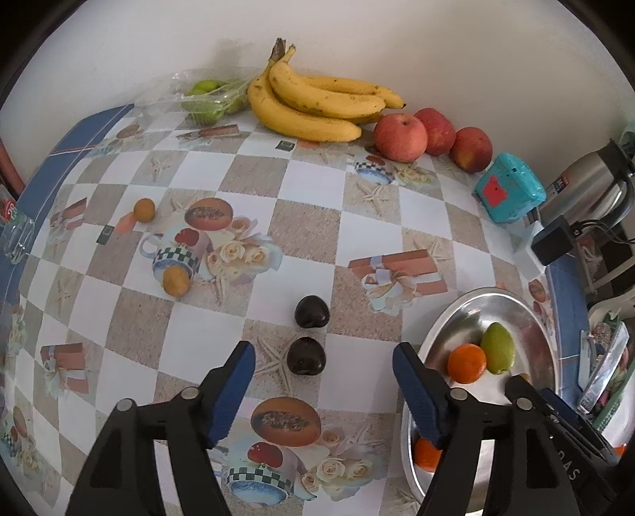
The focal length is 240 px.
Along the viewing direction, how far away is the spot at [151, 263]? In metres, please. 0.189 m
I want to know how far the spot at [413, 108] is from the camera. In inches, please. 12.7 in
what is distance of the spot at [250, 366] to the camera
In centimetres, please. 9.7 cm
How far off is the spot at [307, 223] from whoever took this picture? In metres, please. 0.227 m
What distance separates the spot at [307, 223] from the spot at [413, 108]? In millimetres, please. 311 mm
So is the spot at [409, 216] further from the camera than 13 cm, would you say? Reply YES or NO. YES
